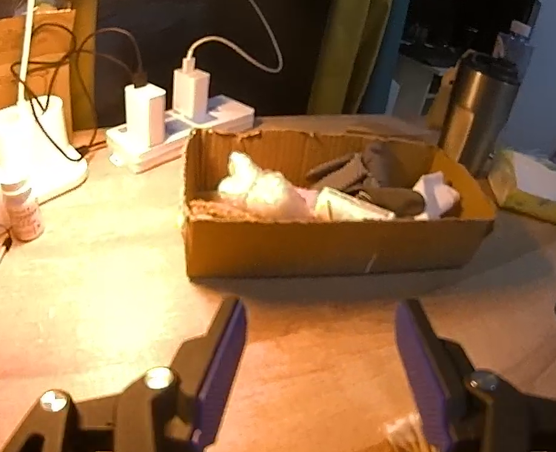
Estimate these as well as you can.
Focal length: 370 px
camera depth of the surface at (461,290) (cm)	30.6
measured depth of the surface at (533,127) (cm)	171.7
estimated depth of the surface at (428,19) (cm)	142.3
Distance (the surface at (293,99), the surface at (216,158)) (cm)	80.2
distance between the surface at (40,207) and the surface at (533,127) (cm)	226.7
